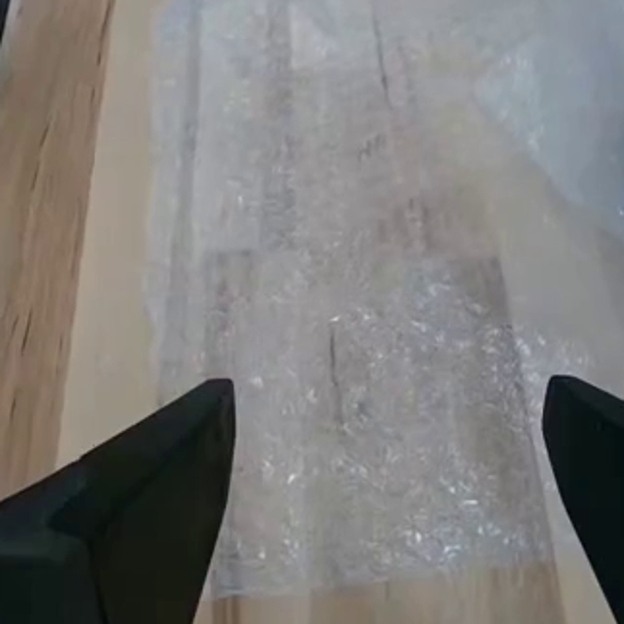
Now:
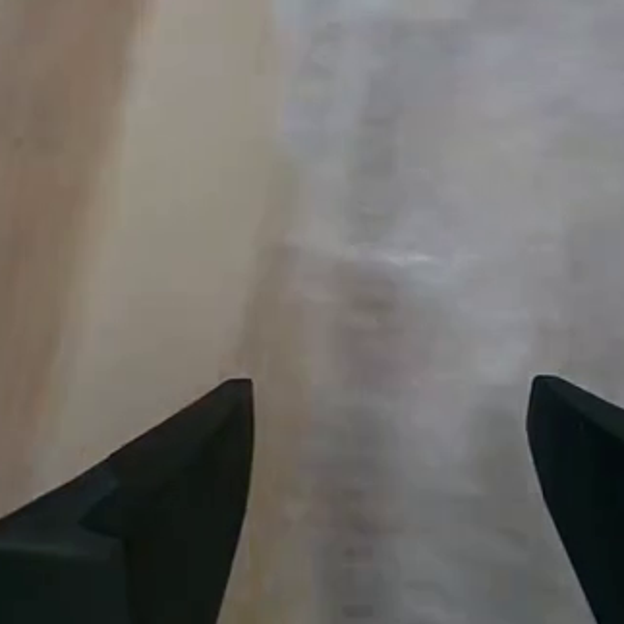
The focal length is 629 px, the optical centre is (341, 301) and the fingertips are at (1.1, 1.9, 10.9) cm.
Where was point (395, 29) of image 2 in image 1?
[219, 258]
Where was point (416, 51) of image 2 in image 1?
[231, 269]
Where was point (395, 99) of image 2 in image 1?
[224, 298]
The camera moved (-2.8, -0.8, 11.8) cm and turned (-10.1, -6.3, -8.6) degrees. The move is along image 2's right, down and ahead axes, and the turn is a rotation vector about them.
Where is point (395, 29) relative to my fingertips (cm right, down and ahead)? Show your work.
Match in image 1: (219, 258)
Lens distortion: small
With the camera's turn undone = (219, 258) rotated by (10.1, 6.3, 8.6) degrees = (303, 133)
Shift in y = 133 - 29 = 104 px
Pixels from centre = 133 - 301 = -168 px
Depth = (focal length * move down - pixels from centre * move ahead) / shift = (629 * (-0.8) - (-168) * 11.8) / 104 = (-503.2 - (-1982.4)) / 104 = 1479.2 / 104 = 14.2 cm
Right of the camera = (x - centre x) * depth / focal length = (395 - 341) * 14.2 / 629 = 1.2 cm
Down from the camera = (y - centre y) * depth / focal length = (29 - 301) * 14.2 / 629 = -6.1 cm
Offset = (right, down, depth) - fingertips = (1.2, -6.1, 14.2) - (1.1, 1.9, 10.9) = (0.1, -8.0, 3.3) cm
Between the fingers? no
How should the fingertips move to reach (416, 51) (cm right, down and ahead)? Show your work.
Match in image 1: (231, 269)
Lens distortion: small
With the camera's turn undone = (231, 269) rotated by (10.1, 6.3, 8.6) degrees = (314, 146)
Shift in x = 314 - 416 = -102 px
Pixels from centre = 314 - 341 = -27 px
Depth = (focal length * move right - pixels from centre * move ahead) / shift = (629 * (-2.8) - (-27) * 11.8) / (-102) = (-1761.2 - (-318.6)) / (-102) = -1442.6 / (-102) = 14.1 cm
Right of the camera = (x - centre x) * depth / focal length = (416 - 341) * 14.1 / 629 = 1.7 cm
Down from the camera = (y - centre y) * depth / focal length = (51 - 301) * 14.1 / 629 = -5.6 cm
Offset = (right, down, depth) - fingertips = (1.7, -5.6, 14.1) - (1.1, 1.9, 10.9) = (0.6, -7.5, 3.2) cm
Between the fingers? no
